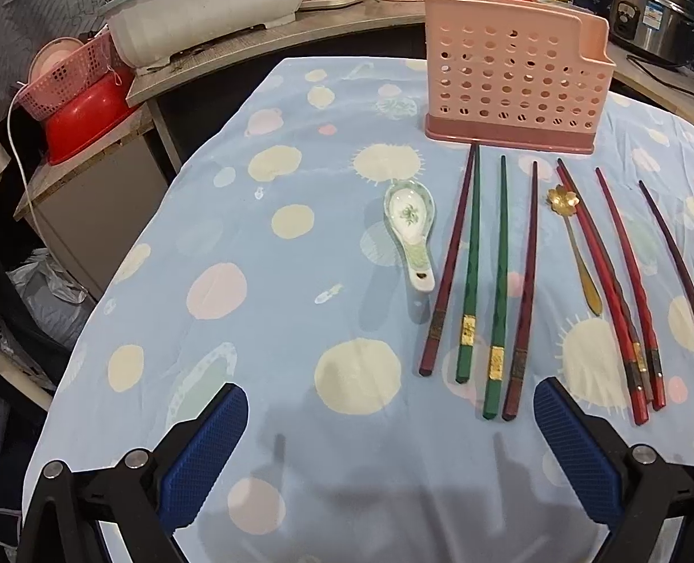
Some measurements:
How much more distant from the viewpoint is the blue spotted cloth @ (285,228) than point (488,492)?

Estimated 13.0 cm.

How far back from the lens is the pink perforated utensil holder @ (513,74)?

That's 24.9 cm.

how much further is the white ceramic spoon @ (413,234) than point (268,468) from the cam

8.8 cm.

So how far away from us is the gold flower spoon @ (573,245) in this picture?

It's about 22.1 cm away.

distance from camera to the dish drainer @ (205,5)?

About 45.3 cm.

